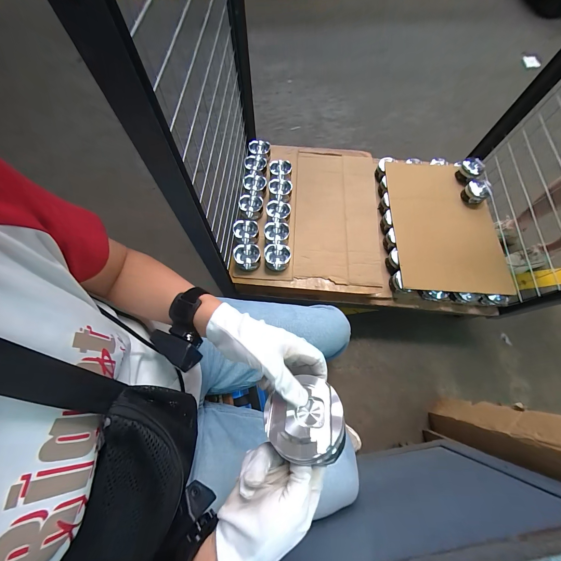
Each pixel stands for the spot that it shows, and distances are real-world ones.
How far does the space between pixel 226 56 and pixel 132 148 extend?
0.594 metres

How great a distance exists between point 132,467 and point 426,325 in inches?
43.11

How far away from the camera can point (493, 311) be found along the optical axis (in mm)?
877

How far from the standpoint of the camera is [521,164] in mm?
931

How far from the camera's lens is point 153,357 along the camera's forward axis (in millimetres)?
350

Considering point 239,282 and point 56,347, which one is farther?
point 239,282

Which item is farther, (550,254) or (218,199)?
(550,254)

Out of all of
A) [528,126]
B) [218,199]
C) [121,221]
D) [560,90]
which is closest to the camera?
[121,221]

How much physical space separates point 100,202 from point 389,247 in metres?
0.876

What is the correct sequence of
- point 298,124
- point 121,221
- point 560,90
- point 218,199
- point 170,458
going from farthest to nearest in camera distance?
1. point 298,124
2. point 560,90
3. point 218,199
4. point 121,221
5. point 170,458

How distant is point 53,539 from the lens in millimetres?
180

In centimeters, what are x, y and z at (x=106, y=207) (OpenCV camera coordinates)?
(-28.3, -11.8, 40.8)

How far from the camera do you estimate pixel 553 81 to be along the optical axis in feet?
2.601

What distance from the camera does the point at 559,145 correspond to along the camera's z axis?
2.733ft

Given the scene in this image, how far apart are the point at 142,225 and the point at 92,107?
19.3cm

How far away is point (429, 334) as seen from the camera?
1039 millimetres

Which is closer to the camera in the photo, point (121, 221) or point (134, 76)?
point (134, 76)

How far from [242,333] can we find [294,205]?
74.8 centimetres

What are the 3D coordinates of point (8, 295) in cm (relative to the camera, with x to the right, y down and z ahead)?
(-18.3, 1.0, 16.9)

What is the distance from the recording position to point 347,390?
97.6cm

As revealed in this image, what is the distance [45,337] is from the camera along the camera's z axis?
0.184 meters

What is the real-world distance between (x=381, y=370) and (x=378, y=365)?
0.073 ft

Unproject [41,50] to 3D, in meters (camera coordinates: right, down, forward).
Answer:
(-0.225, -0.218, 0.237)
